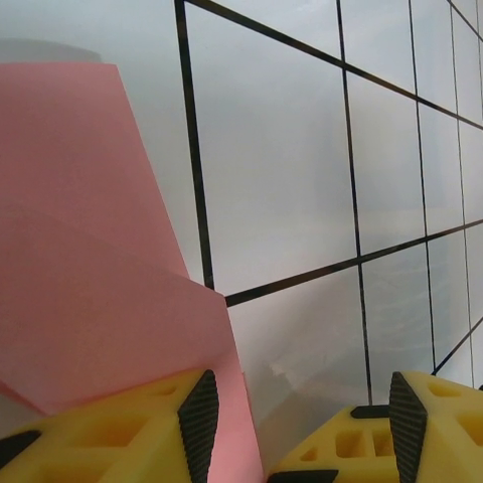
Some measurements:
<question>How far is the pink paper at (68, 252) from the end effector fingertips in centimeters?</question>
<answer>6.0 centimeters</answer>
